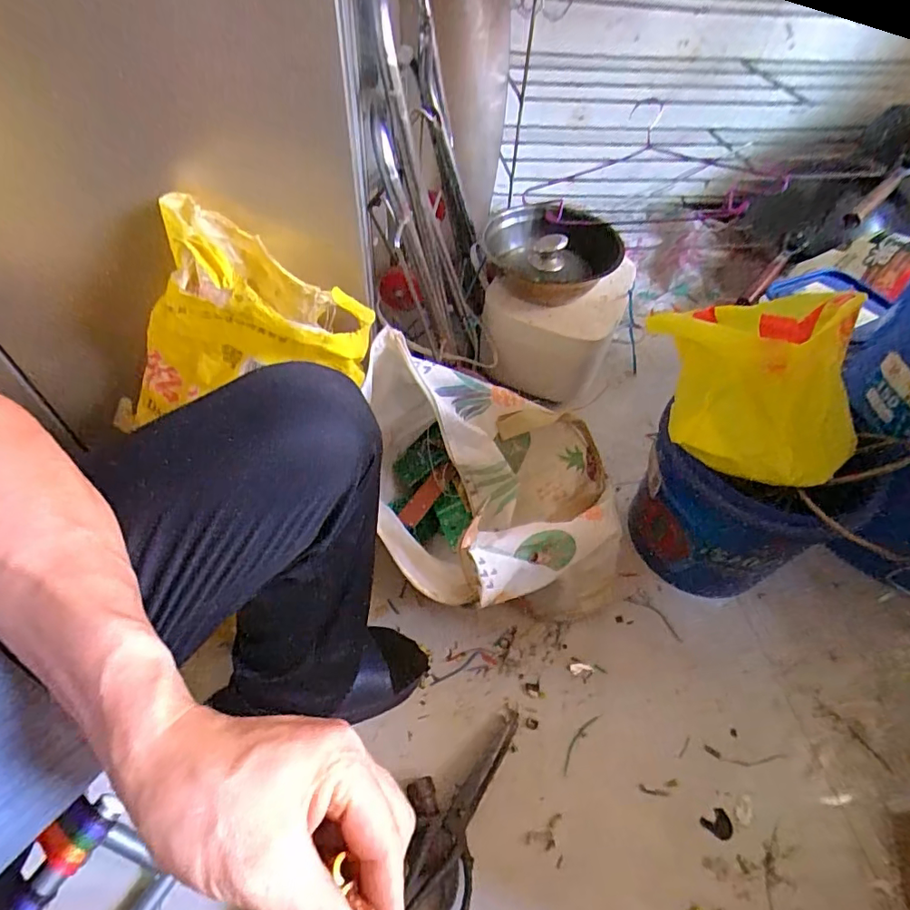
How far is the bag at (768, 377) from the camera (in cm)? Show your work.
Opposite edges: (645, 327), (855, 327)
True size ≈ 23.1 cm
Size in the image = 855 - 645 = 210 px
Focal length ≈ 510 px
Distance = focal length · true size / size in the image = 510 · 23.1 / 210 = 56.1 cm
